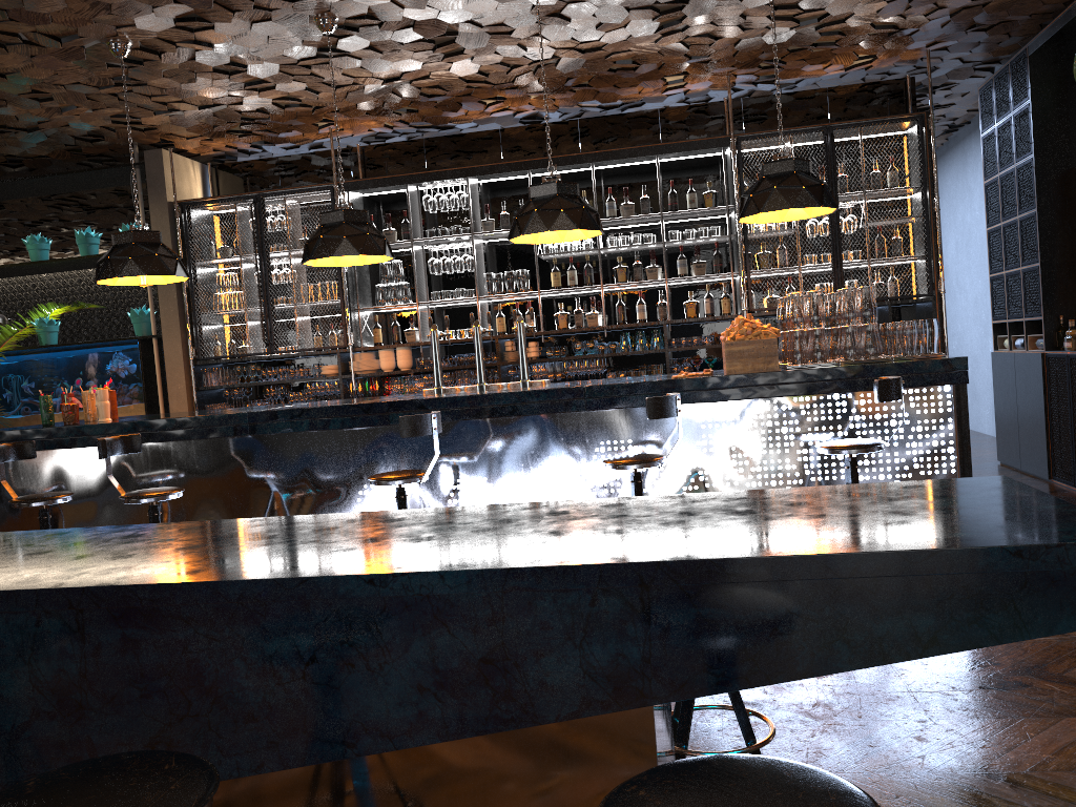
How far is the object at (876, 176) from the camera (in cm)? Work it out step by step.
Edges: (874, 159), (879, 190)
Physical size: about 26.5 cm
Apparent size = sqrt((879 - 874)^2 + (190 - 159)^2) = 31 px
Focal length: about 930 px
Distance from the camera = focal length * physical size / apparent size = 930 * 26.5 / 31 = 795.0 cm
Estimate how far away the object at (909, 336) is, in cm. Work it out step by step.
Edges: (907, 320), (909, 356)
Physical size: about 19.7 cm
Apparent size = sqrt((909 - 907)^2 + (356 - 320)^2) = 36 px
Distance from the camera = focal length * physical size / apparent size = 930 * 19.7 / 36 = 508.9 cm
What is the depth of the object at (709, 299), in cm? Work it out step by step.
Edges: (709, 285), (708, 317)
Physical size: about 28.8 cm
Apparent size = sqrt((709 - 708)^2 + (317 - 285)^2) = 32 px
Distance from the camera = focal length * physical size / apparent size = 930 * 28.8 / 32 = 837.0 cm
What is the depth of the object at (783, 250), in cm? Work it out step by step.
Edges: (779, 236), (782, 267)
Physical size: about 27.0 cm
Apparent size = sqrt((782 - 779)^2 + (267 - 236)^2) = 31 px
Distance from the camera = focal length * physical size / apparent size = 930 * 27.0 / 31 = 810.0 cm
